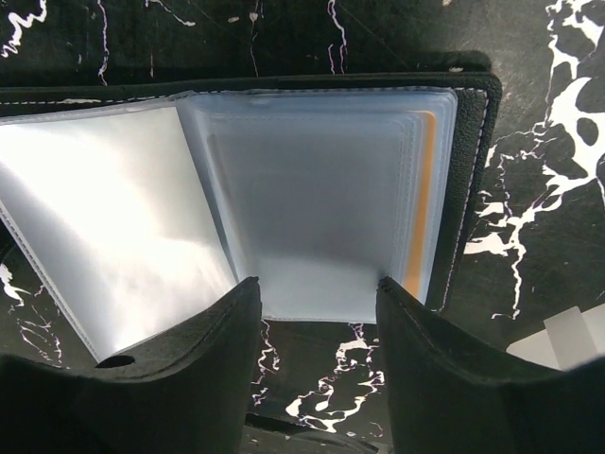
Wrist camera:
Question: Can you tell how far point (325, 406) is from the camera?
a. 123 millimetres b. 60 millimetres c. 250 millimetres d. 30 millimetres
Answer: c

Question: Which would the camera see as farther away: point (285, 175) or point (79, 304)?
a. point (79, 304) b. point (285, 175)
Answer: a

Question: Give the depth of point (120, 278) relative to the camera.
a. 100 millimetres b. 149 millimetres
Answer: b

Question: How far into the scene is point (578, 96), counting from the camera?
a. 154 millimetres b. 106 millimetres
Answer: b

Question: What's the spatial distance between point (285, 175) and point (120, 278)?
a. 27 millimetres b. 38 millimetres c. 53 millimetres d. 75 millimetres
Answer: d

